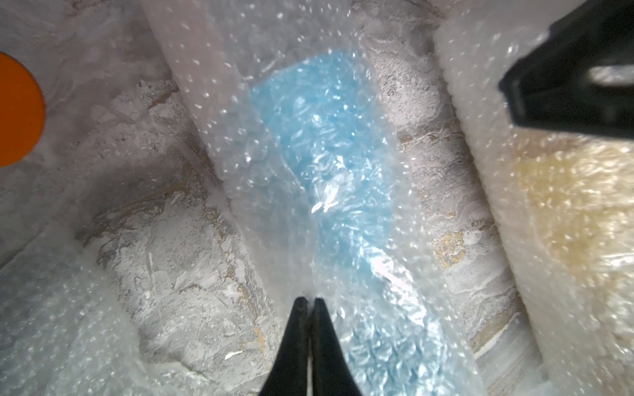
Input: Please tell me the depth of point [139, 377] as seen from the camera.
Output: 172mm
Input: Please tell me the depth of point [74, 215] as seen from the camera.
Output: 162mm
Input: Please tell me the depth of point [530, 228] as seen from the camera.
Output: 145mm
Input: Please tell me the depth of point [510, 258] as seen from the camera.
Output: 179mm
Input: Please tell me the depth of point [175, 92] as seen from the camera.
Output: 162mm
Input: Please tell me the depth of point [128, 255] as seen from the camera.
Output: 166mm
